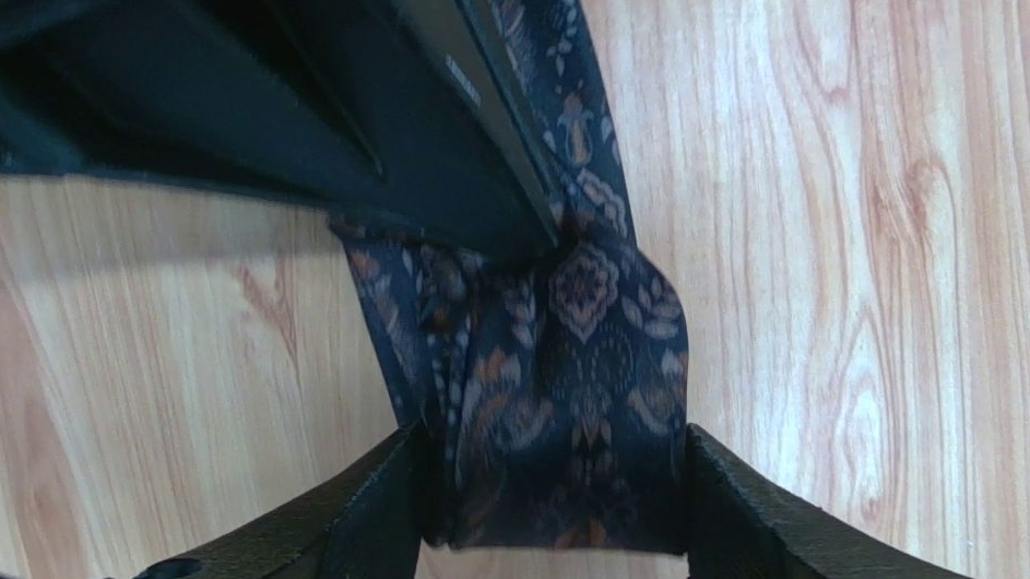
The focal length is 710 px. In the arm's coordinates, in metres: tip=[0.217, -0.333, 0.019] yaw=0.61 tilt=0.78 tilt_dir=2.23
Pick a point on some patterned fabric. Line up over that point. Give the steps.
Patterned fabric: at (530, 351)
Where the gripper would land: (553, 444)
Gap right in the image ≈ -0.004 m
Gap up in the image ≈ 0.021 m
Image right, in the arm's axes = (cos(yaw), sin(yaw)) = (cos(0.61), sin(0.61)) = (0.820, 0.573)
Image up, in the arm's axes = (-sin(yaw), cos(yaw)) = (-0.573, 0.820)
Move = gap right × image right + gap up × image up = -0.004 × (0.820, 0.573) + 0.021 × (-0.573, 0.820) = (-0.015, 0.015) m
New position = tip + move = (0.217, -0.333) + (-0.015, 0.015) = (0.202, -0.318) m
Distance to move = √((-0.015)² + 0.015²) = 0.021 m
Lined up before the move (within 0.02 m)? 0.021 ≥ 0.02, so no
